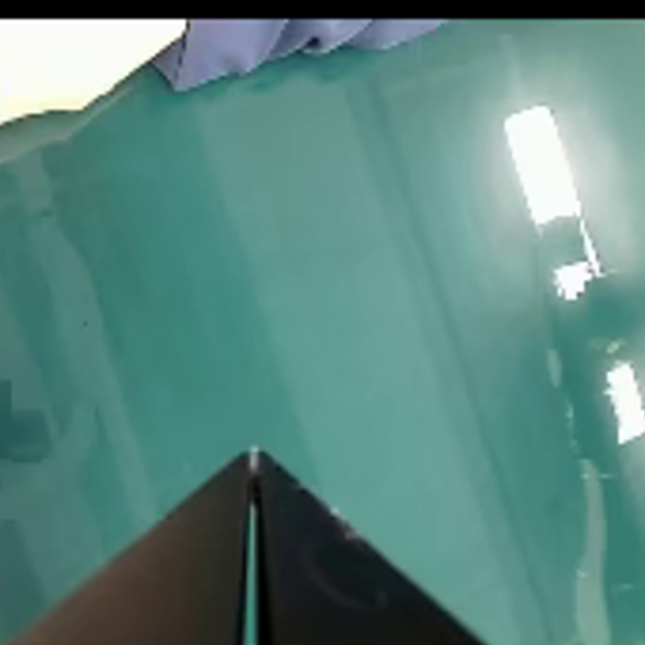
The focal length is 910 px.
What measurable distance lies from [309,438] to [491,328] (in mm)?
126

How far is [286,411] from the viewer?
1.508 ft

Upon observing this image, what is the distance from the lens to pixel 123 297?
43.3cm

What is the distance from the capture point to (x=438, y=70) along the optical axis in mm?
522

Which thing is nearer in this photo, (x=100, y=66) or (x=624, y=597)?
(x=100, y=66)

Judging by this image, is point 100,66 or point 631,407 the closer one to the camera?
point 100,66

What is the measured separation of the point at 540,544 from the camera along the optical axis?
51.2 centimetres

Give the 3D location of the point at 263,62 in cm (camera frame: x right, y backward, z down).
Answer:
(-3.1, -47.6, -13.5)

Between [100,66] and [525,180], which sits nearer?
[100,66]

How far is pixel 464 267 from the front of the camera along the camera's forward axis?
513 mm

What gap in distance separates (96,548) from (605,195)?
0.36 meters

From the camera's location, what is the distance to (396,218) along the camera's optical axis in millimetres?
500

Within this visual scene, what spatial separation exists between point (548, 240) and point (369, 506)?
0.19 metres

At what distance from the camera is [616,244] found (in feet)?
1.83

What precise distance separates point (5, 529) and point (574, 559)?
311mm

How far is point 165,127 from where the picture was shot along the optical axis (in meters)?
0.45

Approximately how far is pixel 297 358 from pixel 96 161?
0.14 m

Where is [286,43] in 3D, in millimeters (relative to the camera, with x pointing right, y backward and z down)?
(-18, -447, -136)

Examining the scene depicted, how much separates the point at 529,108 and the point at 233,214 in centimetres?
19.6

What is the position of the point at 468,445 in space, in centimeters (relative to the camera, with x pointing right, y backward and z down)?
(7.9, -50.0, 6.7)

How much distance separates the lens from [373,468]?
476mm
